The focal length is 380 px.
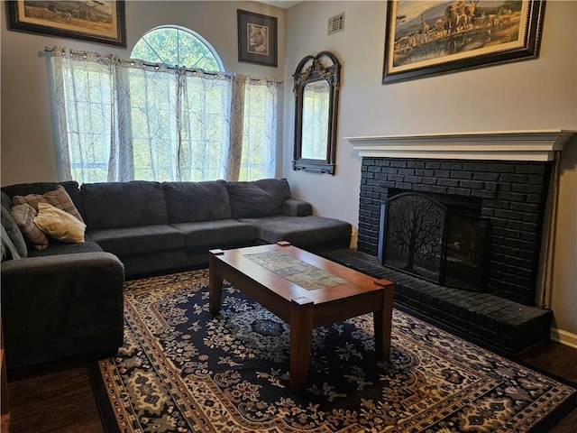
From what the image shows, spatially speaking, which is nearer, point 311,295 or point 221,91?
point 311,295

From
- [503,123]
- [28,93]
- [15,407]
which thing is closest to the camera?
[15,407]

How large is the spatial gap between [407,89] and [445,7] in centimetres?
69

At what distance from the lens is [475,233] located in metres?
3.05

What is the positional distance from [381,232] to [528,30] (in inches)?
75.3

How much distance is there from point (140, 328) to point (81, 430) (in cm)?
96

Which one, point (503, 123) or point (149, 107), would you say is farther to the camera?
point (149, 107)

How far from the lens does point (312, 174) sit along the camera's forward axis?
4.77 m

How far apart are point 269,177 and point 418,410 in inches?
147

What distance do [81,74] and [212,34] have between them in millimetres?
1547

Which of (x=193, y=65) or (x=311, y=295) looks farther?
(x=193, y=65)

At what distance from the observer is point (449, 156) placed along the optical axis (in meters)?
3.09

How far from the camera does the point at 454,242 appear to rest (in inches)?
126

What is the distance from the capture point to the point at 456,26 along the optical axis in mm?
3051

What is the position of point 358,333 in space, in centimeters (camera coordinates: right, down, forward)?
(48, 80, 263)

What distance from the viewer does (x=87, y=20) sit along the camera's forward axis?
378cm

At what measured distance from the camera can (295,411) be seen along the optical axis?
5.94 ft

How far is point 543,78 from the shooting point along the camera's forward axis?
2574 millimetres

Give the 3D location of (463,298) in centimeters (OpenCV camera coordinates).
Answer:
(129, 60, 281)

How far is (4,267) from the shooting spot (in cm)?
193

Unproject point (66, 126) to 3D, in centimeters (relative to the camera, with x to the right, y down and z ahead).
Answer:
(-218, -88, 374)

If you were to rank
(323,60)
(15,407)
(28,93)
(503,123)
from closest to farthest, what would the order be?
(15,407) → (503,123) → (28,93) → (323,60)

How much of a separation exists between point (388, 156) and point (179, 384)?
105 inches
